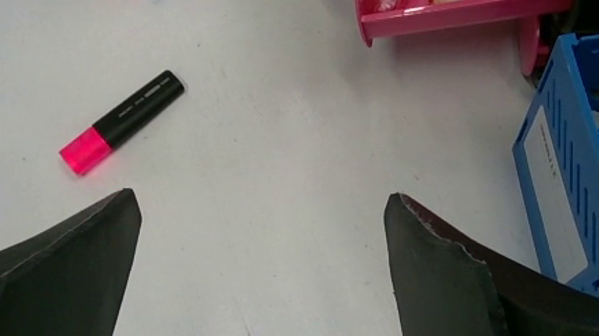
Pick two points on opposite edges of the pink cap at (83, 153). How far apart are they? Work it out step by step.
Actual size ~ 3.1 cm
Edge pixels: (69, 165), (103, 138)
Size in pixels = sqrt((103 - 69)**2 + (165 - 138)**2) = 43 px
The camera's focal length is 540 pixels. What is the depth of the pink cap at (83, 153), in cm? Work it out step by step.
Distance from the camera = focal length * actual size / size in pixels = 540 * 3.1 / 43 = 38.9 cm
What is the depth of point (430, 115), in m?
0.38
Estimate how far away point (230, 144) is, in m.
0.40
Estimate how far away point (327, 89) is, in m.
0.41
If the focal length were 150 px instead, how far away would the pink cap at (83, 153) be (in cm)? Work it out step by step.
Distance from the camera = focal length * actual size / size in pixels = 150 * 3.1 / 43 = 10.8 cm
